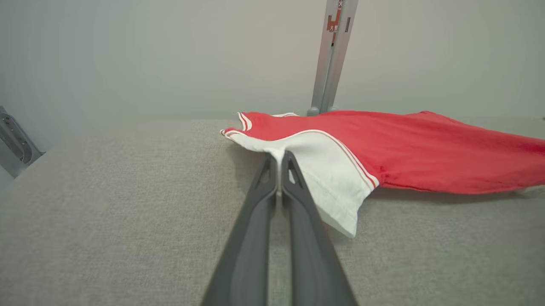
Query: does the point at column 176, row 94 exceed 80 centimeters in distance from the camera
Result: no
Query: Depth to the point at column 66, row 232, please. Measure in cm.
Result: 18.7 centimeters
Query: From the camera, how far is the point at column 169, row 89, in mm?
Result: 614 millimeters
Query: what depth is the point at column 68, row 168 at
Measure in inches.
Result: 10.1 inches
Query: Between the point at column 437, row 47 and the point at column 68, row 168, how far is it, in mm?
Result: 878 millimeters
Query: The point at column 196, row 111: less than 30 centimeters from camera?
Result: no
